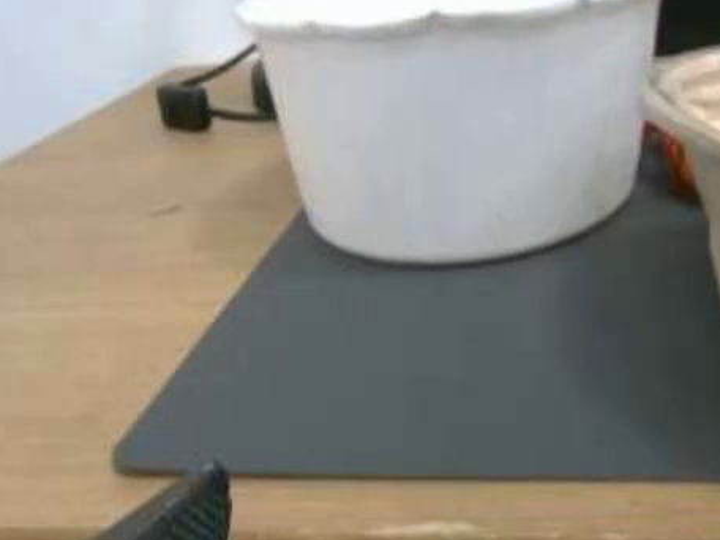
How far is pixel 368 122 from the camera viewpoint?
0.34 metres

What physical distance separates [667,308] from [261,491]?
0.17m

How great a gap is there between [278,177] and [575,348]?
28.8cm

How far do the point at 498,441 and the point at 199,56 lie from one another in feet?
2.38

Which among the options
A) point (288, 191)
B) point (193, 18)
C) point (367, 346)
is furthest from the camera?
point (193, 18)

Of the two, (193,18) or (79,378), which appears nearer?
(79,378)

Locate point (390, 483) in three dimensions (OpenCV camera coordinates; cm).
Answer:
(1.0, 5.0, 23.9)

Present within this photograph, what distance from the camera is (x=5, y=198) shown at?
1.905 ft

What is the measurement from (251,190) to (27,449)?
231 mm

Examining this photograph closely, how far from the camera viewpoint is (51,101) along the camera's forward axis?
0.97 meters

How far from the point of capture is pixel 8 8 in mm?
953

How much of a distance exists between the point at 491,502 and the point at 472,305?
11.2cm

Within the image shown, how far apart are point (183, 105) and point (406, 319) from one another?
1.287 feet

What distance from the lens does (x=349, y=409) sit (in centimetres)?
27.7

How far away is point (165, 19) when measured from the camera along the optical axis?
35.56 inches

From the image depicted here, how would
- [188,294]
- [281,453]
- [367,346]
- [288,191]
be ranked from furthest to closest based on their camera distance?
1. [288,191]
2. [188,294]
3. [367,346]
4. [281,453]

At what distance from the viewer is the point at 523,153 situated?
33.5 centimetres

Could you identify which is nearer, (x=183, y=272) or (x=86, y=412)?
(x=86, y=412)

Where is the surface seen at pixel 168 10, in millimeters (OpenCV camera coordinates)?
(-202, -207, 899)

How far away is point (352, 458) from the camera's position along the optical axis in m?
0.25

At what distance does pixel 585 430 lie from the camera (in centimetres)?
24.0

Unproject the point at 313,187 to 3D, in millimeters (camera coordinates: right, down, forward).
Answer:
(-21, -29, 392)

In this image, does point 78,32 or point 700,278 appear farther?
point 78,32
